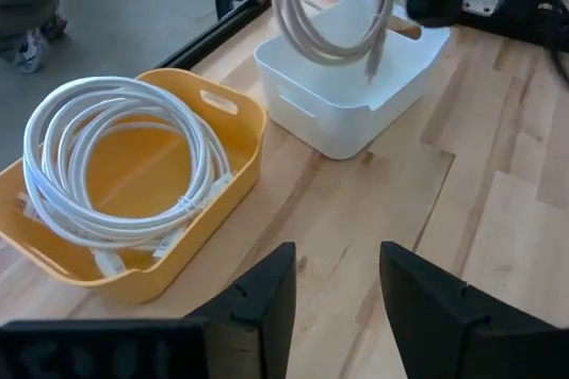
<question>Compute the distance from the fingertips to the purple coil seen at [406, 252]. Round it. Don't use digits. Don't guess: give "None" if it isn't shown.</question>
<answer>None</answer>
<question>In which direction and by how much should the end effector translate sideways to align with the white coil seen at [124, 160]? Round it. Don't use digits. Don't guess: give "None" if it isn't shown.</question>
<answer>nineteen centimetres left</answer>
